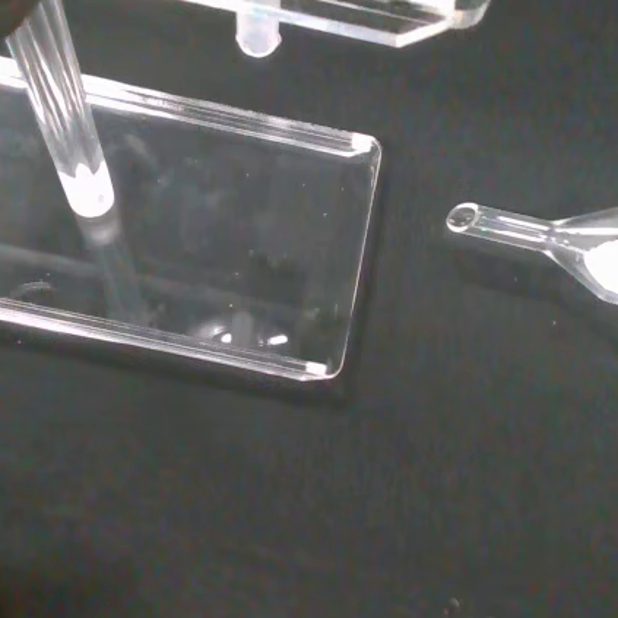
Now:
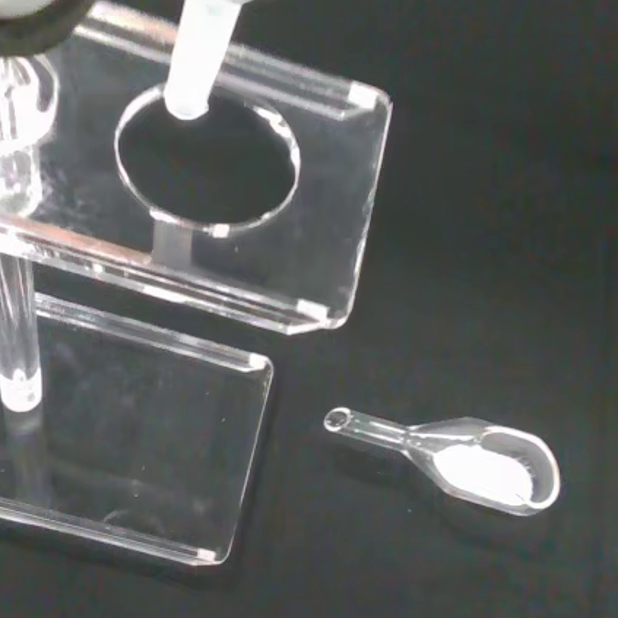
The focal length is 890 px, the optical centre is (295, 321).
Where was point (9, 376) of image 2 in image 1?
[71, 173]
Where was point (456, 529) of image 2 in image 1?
[612, 340]
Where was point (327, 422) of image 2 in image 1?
[451, 222]
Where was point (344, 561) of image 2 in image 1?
[475, 379]
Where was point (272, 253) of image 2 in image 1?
out of view
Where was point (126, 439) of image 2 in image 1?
[215, 246]
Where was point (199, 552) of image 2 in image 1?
[308, 366]
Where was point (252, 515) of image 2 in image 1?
[364, 329]
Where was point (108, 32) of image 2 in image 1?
out of view
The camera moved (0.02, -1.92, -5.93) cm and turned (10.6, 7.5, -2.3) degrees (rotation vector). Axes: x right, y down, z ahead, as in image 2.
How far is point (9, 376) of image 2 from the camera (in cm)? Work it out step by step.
In image 1: (71, 173)
Lens distortion: small
With the camera's turn undone = (71, 173) rotated by (-10.6, -7.5, 2.3) degrees = (-51, 325)
Shift in x = -51 - 9 = -60 px
Pixels from centre = -51 - 295 = -346 px
Depth = (focal length * move right - pixels from centre * move ahead) / shift = (890 * 0.02 - (-346) * (-5.93)) / (-60) = (17.8 - 2051.78) / (-60) = -2033.98 / (-60) = 33.9 cm
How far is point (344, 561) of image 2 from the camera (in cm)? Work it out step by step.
In image 1: (475, 379)
Lens distortion: small
With the camera's turn undone = (475, 379) rotated by (-10.6, -7.5, 2.3) degrees = (354, 551)
Shift in x = 354 - 344 = 10 px
Pixels from centre = 354 - 295 = 59 px
Depth = (focal length * move right - pixels from centre * move ahead) / shift = (890 * 0.02 - 59 * (-5.93)) / 10 = (17.8 - (-349.87)) / 10 = 367.67 / 10 = 36.8 cm
